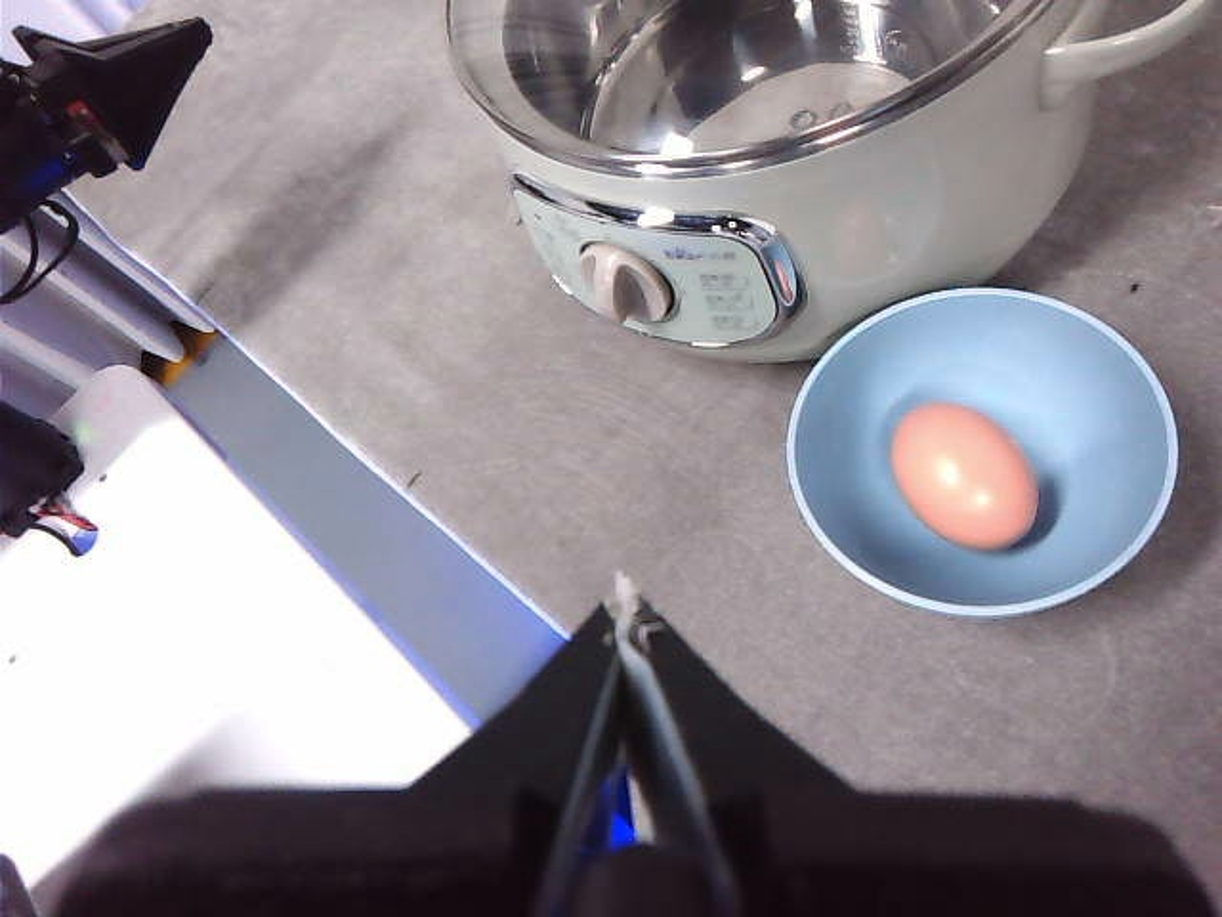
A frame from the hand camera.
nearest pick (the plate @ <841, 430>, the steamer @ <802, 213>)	steamer
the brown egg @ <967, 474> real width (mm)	59
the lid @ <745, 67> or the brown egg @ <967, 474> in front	brown egg
